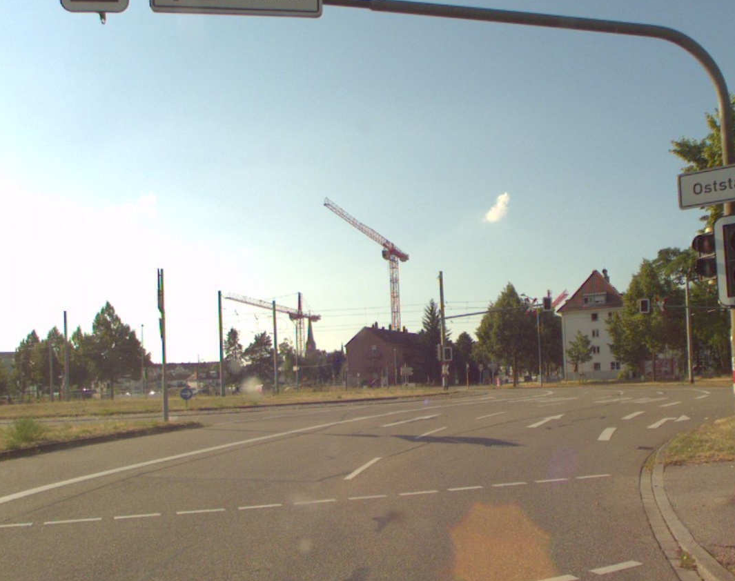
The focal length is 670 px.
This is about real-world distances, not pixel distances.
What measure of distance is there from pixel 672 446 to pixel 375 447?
5.79 meters

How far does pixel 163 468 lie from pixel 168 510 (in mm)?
3997

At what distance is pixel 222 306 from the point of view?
177 ft

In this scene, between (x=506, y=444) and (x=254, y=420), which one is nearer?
(x=506, y=444)

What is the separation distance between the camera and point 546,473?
32.5ft

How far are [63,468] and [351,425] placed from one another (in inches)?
390

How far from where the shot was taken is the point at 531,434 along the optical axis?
1603cm

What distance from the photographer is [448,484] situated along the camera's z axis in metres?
9.05

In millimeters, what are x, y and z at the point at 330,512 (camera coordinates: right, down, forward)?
(-423, 2492, 7340)

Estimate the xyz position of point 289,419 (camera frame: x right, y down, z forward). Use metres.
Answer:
(-2.83, 4.63, 23.59)

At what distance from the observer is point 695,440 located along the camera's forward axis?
12288mm

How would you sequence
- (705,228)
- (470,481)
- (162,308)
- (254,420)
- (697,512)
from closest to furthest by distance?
(697,512)
(470,481)
(705,228)
(162,308)
(254,420)

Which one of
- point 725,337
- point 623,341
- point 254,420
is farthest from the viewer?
point 623,341

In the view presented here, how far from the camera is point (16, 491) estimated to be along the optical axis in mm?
9189

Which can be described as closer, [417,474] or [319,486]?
[319,486]

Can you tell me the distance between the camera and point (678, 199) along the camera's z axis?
7.96 metres

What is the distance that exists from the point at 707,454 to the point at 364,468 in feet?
18.5

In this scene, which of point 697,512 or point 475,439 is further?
point 475,439

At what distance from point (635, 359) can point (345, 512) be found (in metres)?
73.0

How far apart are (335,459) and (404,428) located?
6.66 meters

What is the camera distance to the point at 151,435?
1863 cm

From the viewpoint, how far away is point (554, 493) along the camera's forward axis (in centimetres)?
826

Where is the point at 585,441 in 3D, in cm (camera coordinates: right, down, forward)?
(465, 322, 1406)
